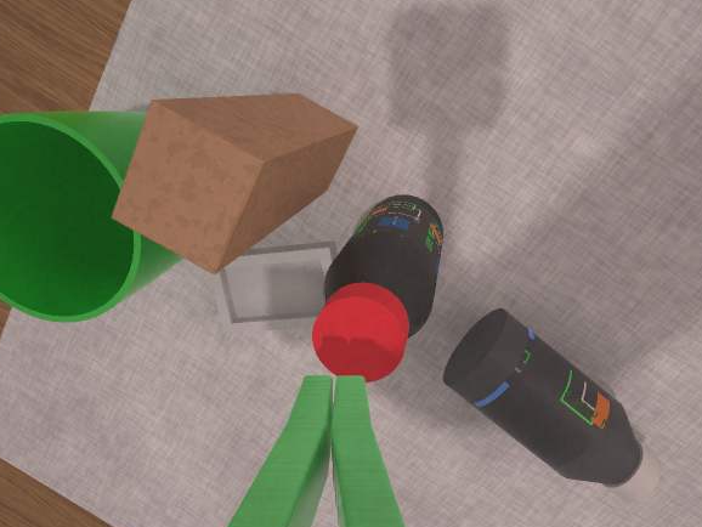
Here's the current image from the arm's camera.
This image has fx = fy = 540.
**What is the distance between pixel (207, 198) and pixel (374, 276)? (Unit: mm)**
61 millimeters

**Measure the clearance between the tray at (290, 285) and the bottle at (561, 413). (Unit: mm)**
61 millimeters

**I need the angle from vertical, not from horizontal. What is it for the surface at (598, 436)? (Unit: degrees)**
62 deg

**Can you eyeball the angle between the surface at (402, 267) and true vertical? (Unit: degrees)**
18 deg

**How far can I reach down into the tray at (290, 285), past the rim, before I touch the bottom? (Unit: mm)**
8 millimeters

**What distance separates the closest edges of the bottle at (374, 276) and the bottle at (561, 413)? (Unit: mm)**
42 millimeters

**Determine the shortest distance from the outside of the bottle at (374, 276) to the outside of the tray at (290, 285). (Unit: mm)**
17 millimeters

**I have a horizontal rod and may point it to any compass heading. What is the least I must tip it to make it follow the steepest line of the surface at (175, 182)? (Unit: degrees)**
0 deg

